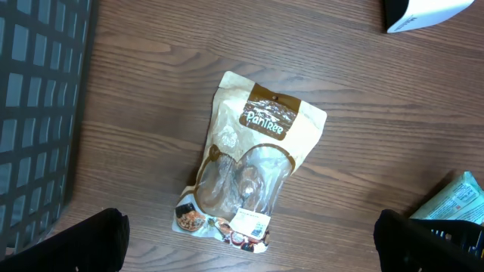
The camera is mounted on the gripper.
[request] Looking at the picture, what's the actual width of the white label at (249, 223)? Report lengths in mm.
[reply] 47 millimeters
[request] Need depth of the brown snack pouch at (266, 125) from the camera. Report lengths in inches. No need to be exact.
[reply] 13 inches
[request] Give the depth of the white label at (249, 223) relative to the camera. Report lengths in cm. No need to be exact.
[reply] 33 centimeters
